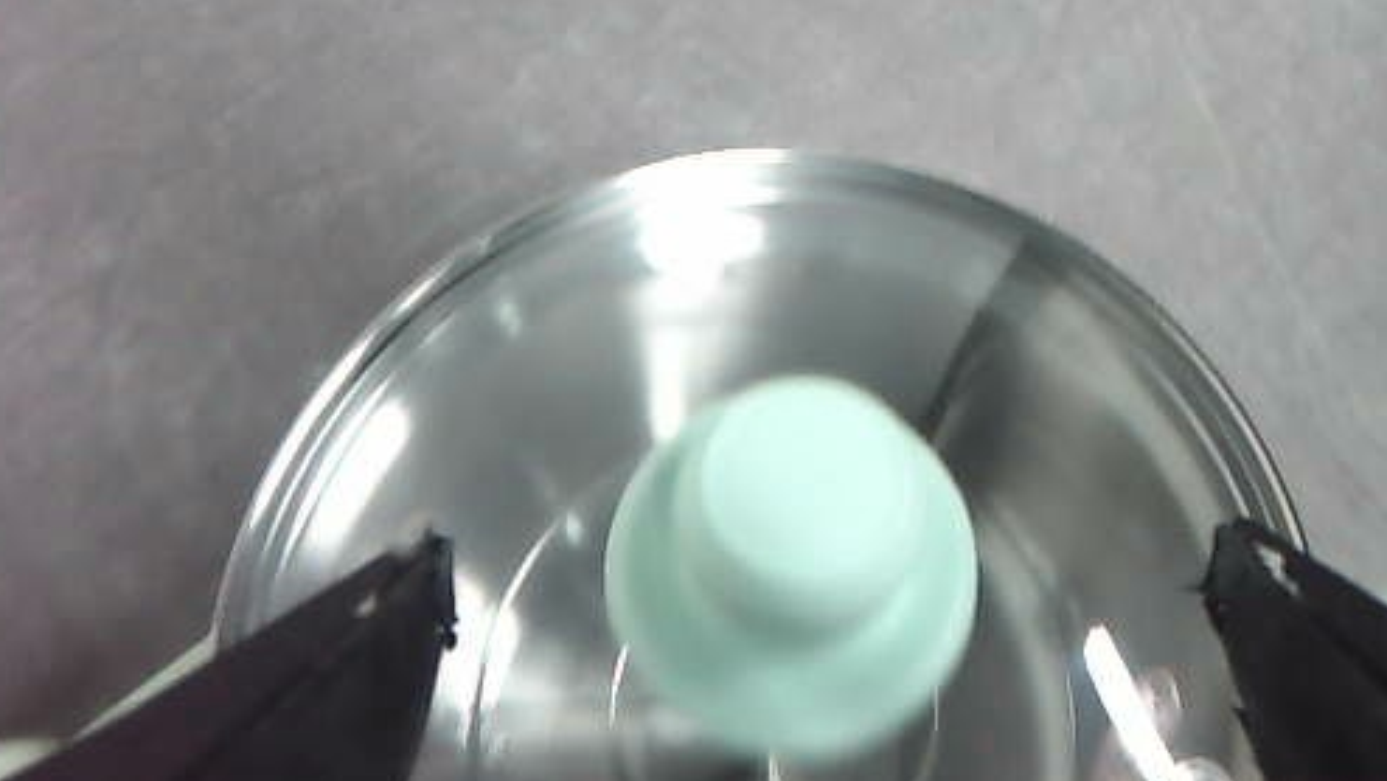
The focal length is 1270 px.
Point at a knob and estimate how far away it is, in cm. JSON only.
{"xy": [790, 552], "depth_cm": 14.9}
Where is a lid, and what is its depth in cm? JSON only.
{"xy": [534, 400], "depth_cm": 21.6}
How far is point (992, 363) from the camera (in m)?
0.23
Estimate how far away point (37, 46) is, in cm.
41.1
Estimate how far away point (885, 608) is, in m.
0.16
